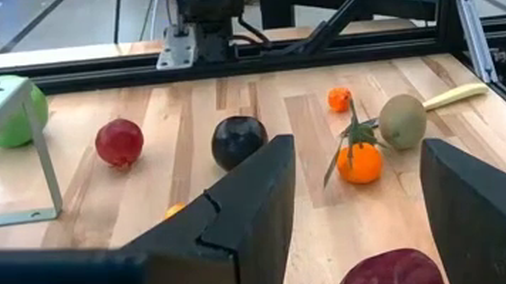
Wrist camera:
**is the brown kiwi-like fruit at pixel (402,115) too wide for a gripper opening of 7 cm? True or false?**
false

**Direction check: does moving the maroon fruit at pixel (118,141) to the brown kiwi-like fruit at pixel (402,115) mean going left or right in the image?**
right

